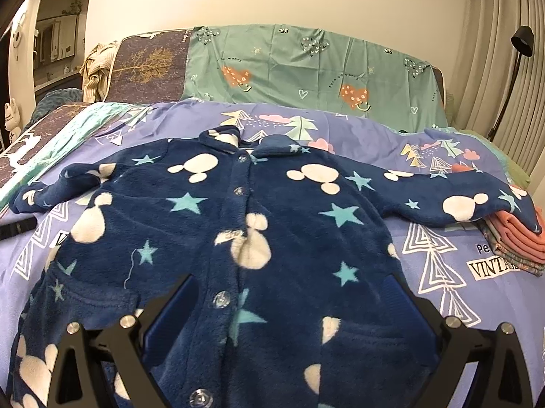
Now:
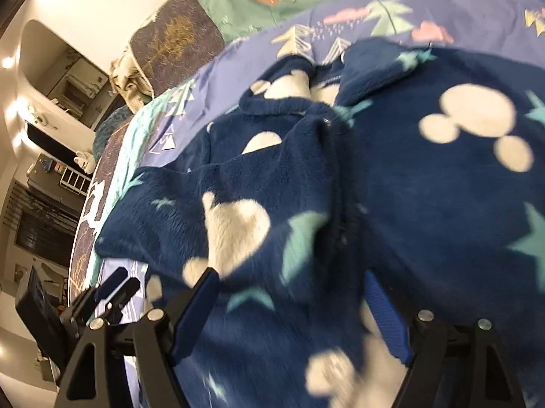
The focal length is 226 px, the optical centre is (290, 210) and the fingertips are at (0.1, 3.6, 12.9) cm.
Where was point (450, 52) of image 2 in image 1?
[320, 151]
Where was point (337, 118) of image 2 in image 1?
[250, 159]
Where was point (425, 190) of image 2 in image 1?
[281, 191]
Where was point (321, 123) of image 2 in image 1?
[241, 158]
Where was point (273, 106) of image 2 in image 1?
[219, 144]
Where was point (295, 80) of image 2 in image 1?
[233, 138]
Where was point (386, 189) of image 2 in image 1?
[264, 188]
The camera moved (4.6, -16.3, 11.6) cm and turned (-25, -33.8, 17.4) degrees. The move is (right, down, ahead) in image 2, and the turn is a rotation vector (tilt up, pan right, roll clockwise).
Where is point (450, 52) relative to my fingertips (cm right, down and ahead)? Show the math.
In image 1: (320, 151)
Lens distortion: too large to triangulate
Estimated depth ≈ 13.9 cm
Right of the camera ≈ 16.1 cm
Down from the camera ≈ -15.8 cm
From the fingertips = (right, down, depth) - fingertips = (16.1, -15.8, 13.9) - (0.1, 3.6, 12.9) = (16.0, -19.4, 1.0) cm
Would closing now pinch that exact spot? no
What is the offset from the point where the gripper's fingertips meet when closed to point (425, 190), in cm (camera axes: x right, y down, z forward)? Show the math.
In image 1: (281, 191)
Lens distortion: large, but it has little effect on this depth
With the camera's turn undone = (281, 191) rotated by (25, 33.8, -17.4) degrees = (412, 45)
Parallax in y = 45 - 190 = -145 px
Pixels from centre = 45 - 210 = -165 px
Depth = (focal length * move down - pixels from centre * move ahead) / parallax = (226 * (-16.3) - (-165) * 11.6) / (-145) = (-3683.8 - (-1914)) / (-145) = -1769.8 / (-145) = 12.2 cm
Right of the camera ≈ 8.4 cm
Down from the camera ≈ -1.2 cm
From the fingertips = (right, down, depth) - fingertips = (8.4, -1.2, 12.2) - (0.1, 3.6, 12.9) = (8.3, -4.8, -0.7) cm
Would closing now pinch that exact spot? no
